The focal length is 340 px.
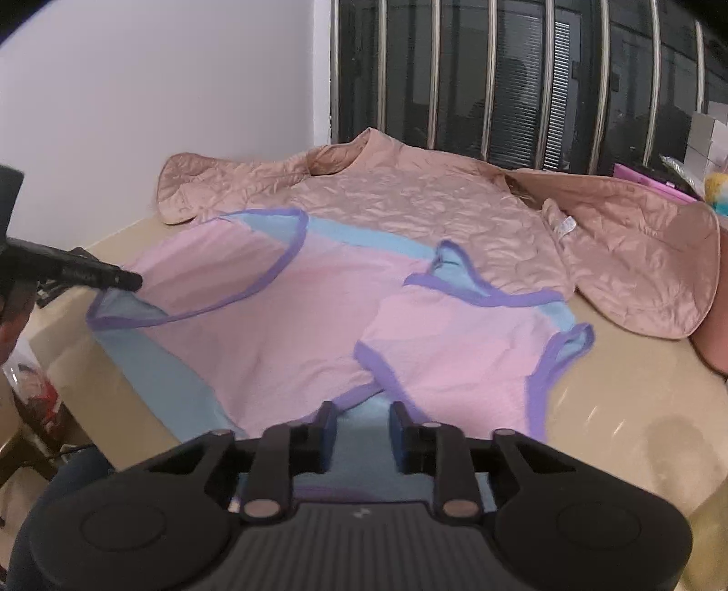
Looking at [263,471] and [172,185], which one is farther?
[172,185]

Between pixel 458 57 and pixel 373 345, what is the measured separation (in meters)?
0.797

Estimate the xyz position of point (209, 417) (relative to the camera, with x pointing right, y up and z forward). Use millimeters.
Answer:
(-94, -54, 186)

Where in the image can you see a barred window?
(501, 68)

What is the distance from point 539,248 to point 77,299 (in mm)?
587

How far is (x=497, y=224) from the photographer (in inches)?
18.03

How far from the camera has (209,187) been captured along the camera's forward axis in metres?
0.606

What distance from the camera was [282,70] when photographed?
2.327 ft

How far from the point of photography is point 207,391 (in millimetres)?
201

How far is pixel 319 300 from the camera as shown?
282 millimetres

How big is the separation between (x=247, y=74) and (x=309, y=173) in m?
0.334

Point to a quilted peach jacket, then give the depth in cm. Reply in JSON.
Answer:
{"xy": [410, 200], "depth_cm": 52.6}

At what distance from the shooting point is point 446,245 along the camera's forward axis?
36.1 centimetres

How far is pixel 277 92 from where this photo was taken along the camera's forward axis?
0.732 m

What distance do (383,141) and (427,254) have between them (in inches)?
20.77

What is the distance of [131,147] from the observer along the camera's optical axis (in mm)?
452

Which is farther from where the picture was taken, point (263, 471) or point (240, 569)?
point (263, 471)

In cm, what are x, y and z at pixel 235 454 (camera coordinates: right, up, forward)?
(-3.5, -3.4, 8.3)

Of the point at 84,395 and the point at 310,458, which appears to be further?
the point at 84,395
